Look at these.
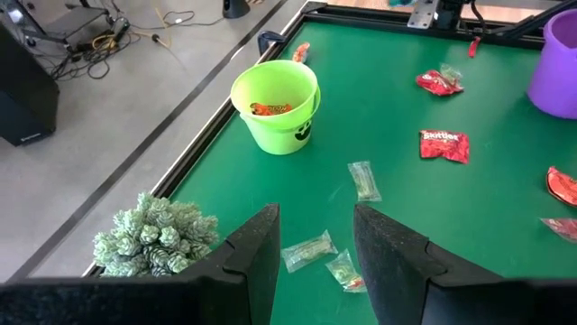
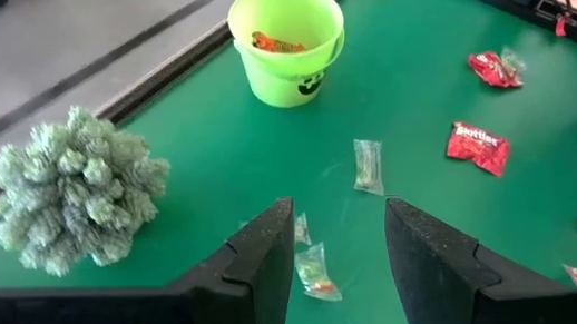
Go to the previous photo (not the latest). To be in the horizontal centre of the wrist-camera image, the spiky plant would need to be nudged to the right.
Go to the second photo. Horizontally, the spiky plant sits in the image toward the left.
